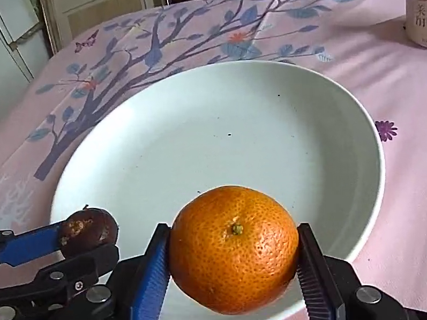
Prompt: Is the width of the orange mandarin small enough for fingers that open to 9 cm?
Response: yes

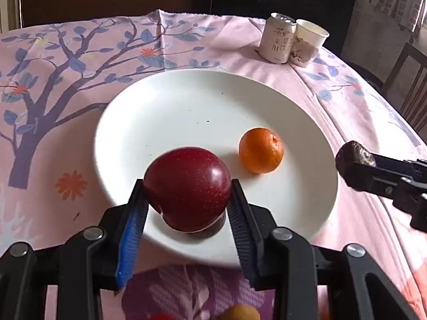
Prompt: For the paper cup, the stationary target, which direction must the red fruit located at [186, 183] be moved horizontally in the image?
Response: right

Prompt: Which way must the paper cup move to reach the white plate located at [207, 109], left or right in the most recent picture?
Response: left

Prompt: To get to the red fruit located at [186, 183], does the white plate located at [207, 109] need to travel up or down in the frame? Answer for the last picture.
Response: down

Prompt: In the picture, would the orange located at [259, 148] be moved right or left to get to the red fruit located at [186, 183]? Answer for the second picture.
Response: left

